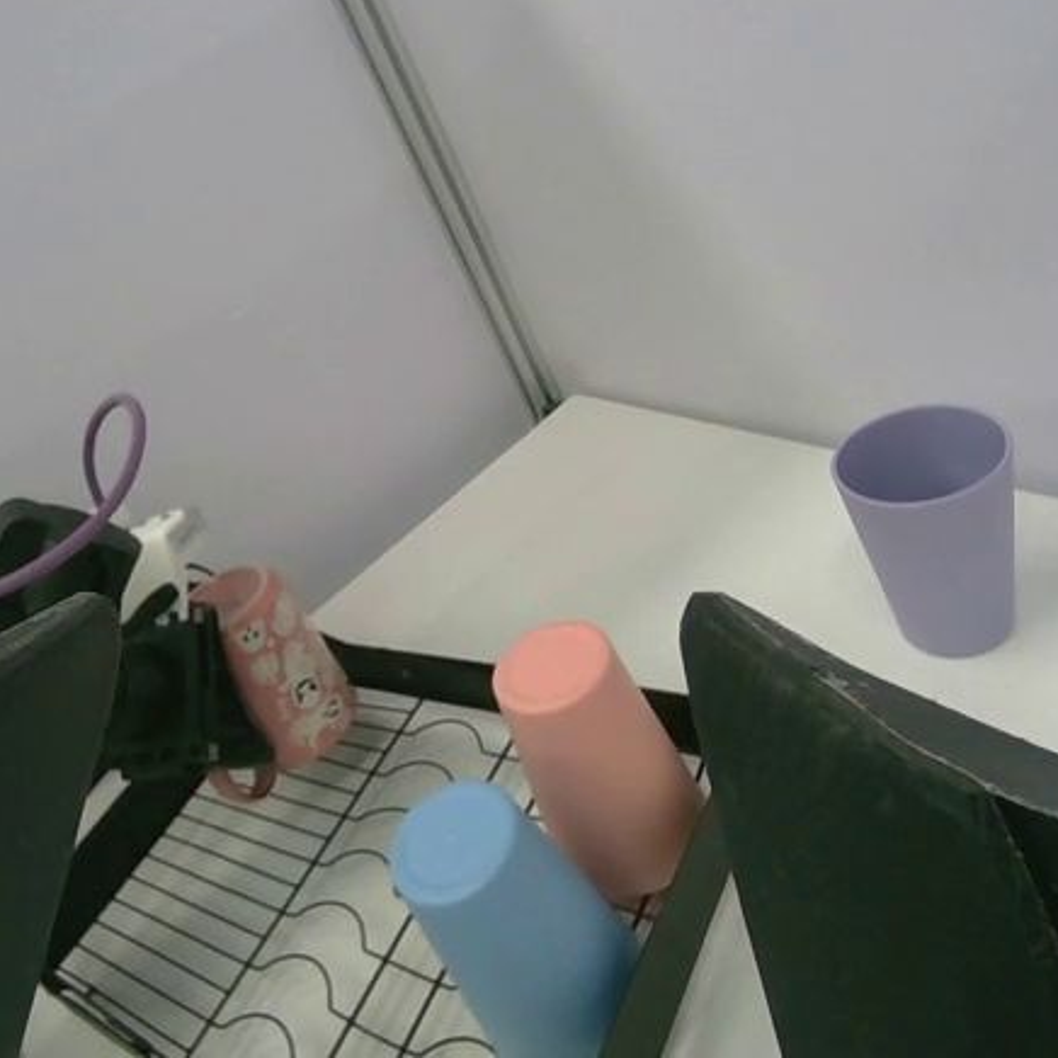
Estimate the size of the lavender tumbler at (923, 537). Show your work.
Actual size: about 13.9 cm
Edge pixels: (923, 408), (923, 649)
Size in pixels = 649 - 408 = 241 px
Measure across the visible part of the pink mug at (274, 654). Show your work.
Actual size: about 12.7 cm
Edge pixels: (266, 569), (285, 767)
Size in pixels = sqrt((285 - 266)^2 + (767 - 569)^2) = 199 px
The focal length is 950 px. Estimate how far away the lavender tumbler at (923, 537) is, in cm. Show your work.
Distance from the camera = focal length * actual size / size in pixels = 950 * 13.9 / 241 = 54.8 cm
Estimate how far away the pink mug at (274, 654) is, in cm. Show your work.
Distance from the camera = focal length * actual size / size in pixels = 950 * 12.7 / 199 = 60.6 cm
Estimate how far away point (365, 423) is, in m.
0.930
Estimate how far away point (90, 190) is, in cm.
75.4
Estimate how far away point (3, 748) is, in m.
0.107
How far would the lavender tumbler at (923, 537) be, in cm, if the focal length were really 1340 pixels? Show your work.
Distance from the camera = focal length * actual size / size in pixels = 1340 * 13.9 / 241 = 77.3 cm
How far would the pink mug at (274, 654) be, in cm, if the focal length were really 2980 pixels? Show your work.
Distance from the camera = focal length * actual size / size in pixels = 2980 * 12.7 / 199 = 190.2 cm
